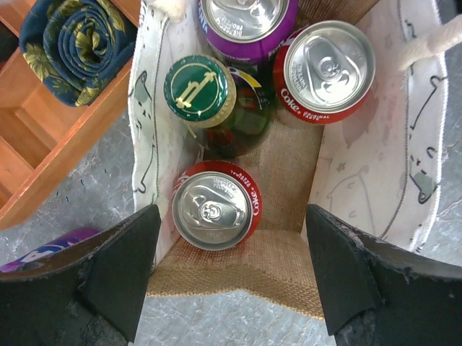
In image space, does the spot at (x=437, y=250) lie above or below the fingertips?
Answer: below
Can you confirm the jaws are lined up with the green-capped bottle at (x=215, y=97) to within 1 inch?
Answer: nope
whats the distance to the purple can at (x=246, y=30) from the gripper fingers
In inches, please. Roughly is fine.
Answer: 4 inches
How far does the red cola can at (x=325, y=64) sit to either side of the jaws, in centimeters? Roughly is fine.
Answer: 6 centimeters right
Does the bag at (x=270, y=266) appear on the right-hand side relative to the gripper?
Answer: yep
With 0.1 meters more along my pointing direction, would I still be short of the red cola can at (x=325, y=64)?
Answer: nope
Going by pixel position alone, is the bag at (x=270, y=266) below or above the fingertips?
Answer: below
